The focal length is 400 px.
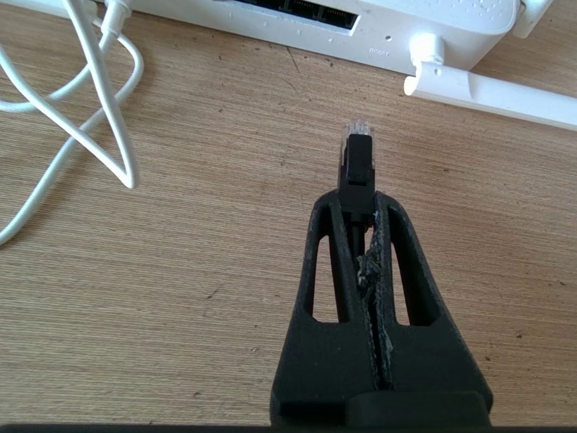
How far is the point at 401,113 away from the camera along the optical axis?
0.595 ft

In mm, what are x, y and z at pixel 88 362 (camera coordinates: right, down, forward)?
(-65, 47, 133)

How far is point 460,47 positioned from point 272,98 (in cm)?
8.5

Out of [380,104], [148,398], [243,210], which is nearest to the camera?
[148,398]

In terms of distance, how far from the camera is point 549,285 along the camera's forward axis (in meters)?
0.169

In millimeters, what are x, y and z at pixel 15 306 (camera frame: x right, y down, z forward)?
(-88, 29, 135)

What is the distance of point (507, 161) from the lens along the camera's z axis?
184 mm

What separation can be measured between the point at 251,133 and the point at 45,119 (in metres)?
0.076

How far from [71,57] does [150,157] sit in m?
0.051

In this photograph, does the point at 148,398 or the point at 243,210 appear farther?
the point at 243,210

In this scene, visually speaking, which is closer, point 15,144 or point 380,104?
point 15,144

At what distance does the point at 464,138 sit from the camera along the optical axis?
18.4 centimetres

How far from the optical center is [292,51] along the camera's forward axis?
0.179 m

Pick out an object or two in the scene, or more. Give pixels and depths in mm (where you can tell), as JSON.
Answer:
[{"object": "router", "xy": [420, 25], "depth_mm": 156}, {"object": "ethernet cable", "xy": [356, 157]}]

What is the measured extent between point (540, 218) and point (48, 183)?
0.208 metres

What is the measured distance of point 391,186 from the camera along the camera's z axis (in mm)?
170

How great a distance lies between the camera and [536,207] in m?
0.180

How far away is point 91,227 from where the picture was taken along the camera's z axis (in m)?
0.146
